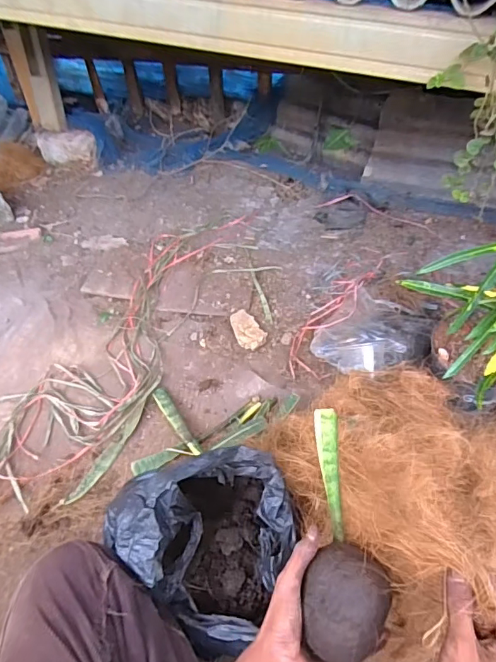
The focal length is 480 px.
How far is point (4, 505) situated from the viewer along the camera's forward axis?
2.545 ft

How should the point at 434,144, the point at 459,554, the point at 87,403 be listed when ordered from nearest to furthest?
the point at 459,554 < the point at 87,403 < the point at 434,144

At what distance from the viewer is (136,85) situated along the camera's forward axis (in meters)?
1.54

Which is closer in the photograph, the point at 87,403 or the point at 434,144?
the point at 87,403

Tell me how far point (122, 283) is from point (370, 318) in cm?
57.1

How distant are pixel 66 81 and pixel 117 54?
210 mm

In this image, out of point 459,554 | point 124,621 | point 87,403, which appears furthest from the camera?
point 87,403

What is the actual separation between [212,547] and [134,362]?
1.410ft

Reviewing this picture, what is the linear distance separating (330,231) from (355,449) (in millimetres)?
743

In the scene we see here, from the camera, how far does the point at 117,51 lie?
147.4 centimetres

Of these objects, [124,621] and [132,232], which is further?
[132,232]

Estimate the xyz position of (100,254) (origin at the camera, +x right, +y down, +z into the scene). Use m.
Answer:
(-0.371, -0.190, 1.190)

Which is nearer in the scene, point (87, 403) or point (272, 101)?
point (87, 403)

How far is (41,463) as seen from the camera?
0.83 meters

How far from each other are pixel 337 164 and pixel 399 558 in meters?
1.17

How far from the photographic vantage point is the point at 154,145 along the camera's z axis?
1.49m

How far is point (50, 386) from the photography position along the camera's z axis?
930 mm

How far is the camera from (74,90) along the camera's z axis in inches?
62.59

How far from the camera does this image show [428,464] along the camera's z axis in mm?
620

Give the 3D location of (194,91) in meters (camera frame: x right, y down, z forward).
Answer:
(-0.168, -0.754, 1.501)

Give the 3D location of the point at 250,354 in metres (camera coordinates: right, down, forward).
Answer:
(0.006, 0.048, 0.982)

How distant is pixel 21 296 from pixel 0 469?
1.467 ft

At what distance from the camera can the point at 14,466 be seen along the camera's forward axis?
2.685ft
